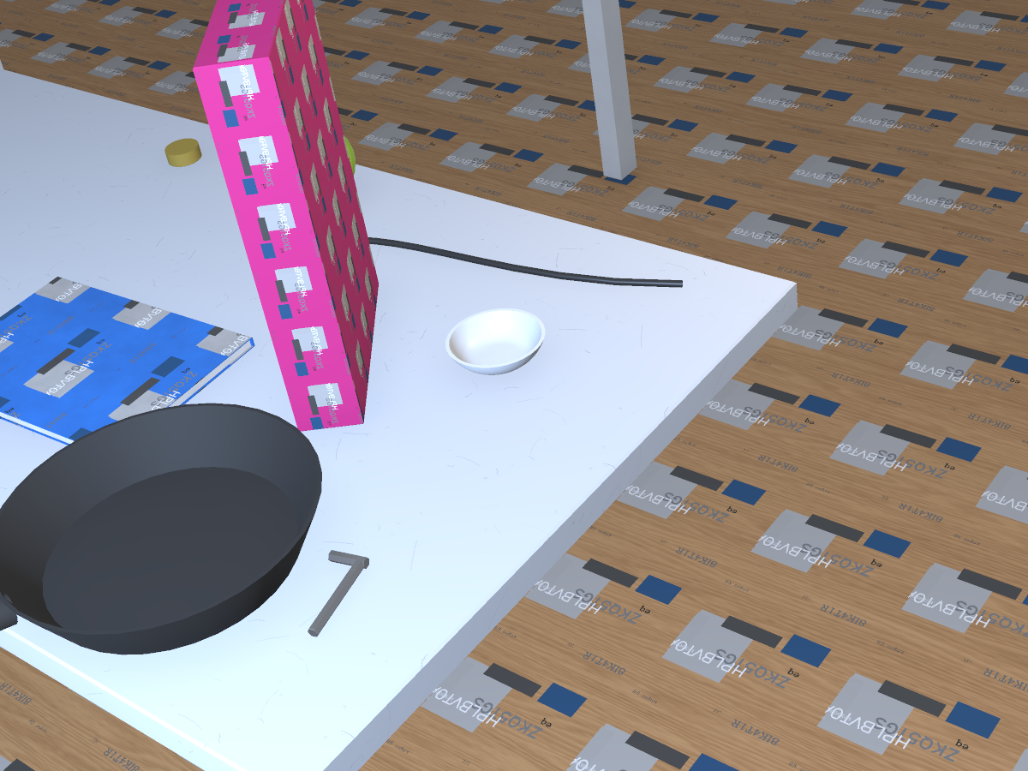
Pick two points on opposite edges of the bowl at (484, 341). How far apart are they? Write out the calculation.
Physical span ≈ 7.8 cm
Edges: (445, 341), (542, 341)
Span in the image = 542 − 445 = 97 px
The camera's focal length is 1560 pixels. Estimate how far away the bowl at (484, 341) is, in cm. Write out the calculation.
Distance = focal length × physical span / span in the image = 1560 × 7.8 / 97 = 125.4 cm
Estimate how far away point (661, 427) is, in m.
1.170
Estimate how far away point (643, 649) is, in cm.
191.1
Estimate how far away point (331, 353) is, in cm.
117.3
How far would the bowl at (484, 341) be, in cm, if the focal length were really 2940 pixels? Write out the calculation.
Distance = focal length × physical span / span in the image = 2940 × 7.8 / 97 = 236.4 cm
